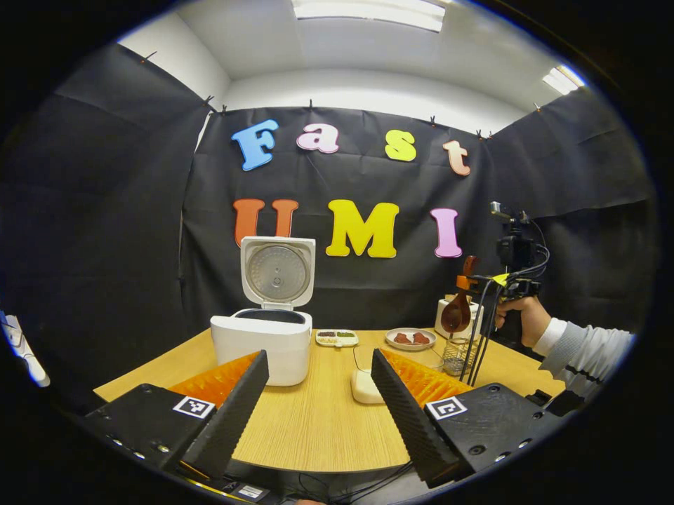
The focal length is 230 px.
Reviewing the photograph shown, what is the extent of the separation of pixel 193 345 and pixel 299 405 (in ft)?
1.354

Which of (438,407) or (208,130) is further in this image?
(208,130)

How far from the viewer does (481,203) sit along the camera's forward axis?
3.253ft

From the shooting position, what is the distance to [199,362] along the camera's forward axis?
43.6 cm

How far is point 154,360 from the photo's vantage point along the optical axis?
36.6 cm

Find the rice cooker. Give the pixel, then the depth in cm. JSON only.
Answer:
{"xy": [263, 344], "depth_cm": 36.8}

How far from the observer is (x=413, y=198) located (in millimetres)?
992

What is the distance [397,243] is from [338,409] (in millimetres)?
815

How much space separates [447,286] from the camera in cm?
100.0

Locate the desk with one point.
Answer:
(316,428)

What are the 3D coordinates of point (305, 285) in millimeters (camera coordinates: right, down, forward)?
(-89, 108, 630)

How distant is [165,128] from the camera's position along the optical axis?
2.030ft

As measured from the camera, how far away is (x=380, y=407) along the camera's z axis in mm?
334

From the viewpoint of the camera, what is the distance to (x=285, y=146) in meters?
0.964

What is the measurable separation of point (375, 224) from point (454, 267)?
0.467 m

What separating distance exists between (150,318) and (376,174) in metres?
1.253

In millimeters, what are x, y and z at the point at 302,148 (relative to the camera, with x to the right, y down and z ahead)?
(-163, -573, 969)

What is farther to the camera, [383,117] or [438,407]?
[383,117]

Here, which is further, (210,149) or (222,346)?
(210,149)
